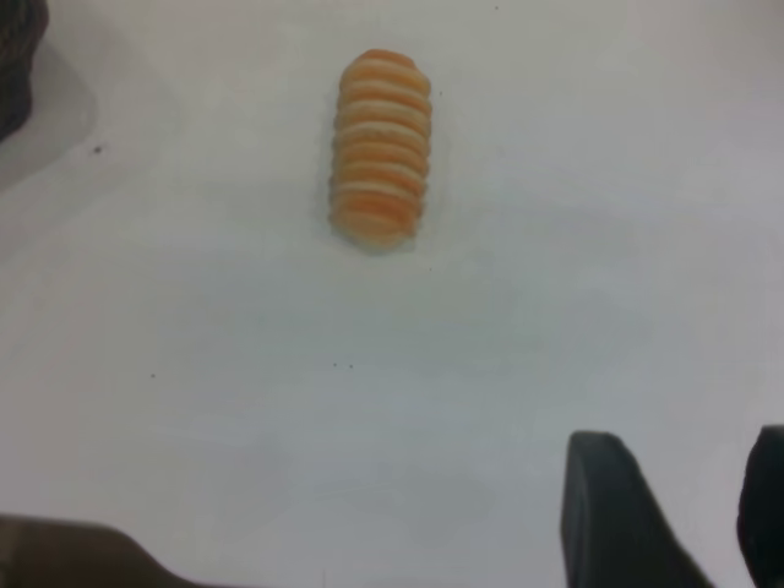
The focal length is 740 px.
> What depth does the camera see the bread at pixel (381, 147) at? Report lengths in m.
~0.463 m
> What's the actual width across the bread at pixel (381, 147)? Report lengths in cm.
~6.1 cm
